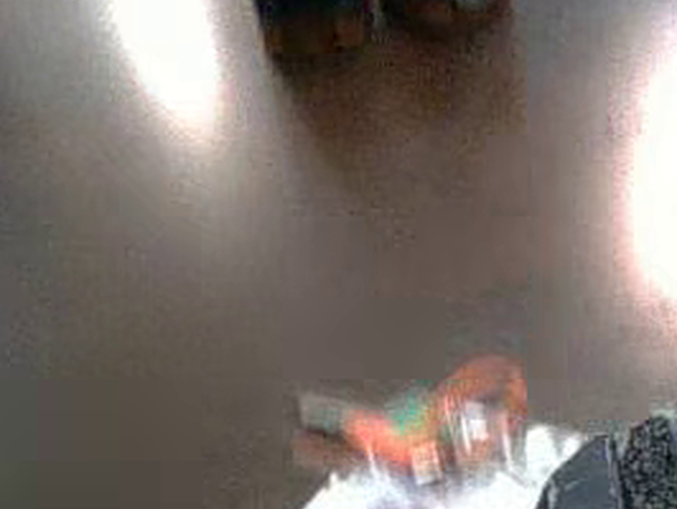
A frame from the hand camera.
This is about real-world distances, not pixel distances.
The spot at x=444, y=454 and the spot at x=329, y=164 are 20.3 cm apart.
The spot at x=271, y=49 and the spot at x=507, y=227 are 23.8 cm apart.
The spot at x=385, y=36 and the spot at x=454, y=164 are 15.1 cm apart.
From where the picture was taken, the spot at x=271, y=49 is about 59.6 cm away.
